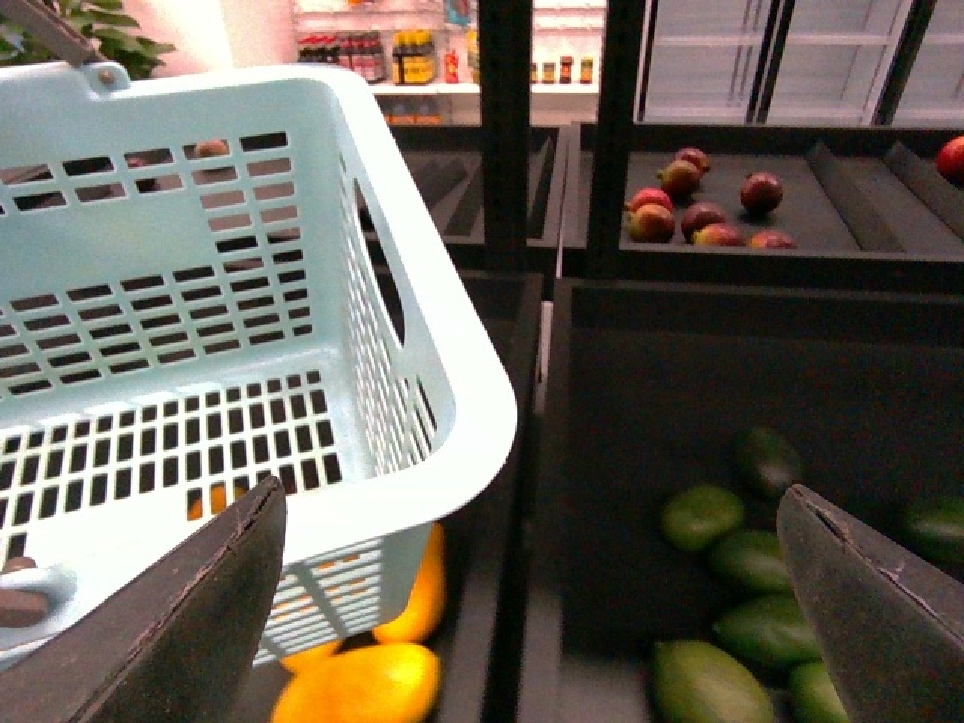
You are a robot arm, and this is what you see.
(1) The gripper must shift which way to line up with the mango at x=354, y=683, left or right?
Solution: left
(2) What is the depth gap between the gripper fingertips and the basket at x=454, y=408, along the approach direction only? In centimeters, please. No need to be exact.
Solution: roughly 7 centimeters
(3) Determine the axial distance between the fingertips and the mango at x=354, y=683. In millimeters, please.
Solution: roughly 132 millimeters
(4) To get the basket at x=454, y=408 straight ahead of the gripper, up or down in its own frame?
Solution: down
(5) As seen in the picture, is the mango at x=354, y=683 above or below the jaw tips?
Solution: below
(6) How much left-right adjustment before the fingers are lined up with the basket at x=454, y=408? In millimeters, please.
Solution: 17 millimeters to the left
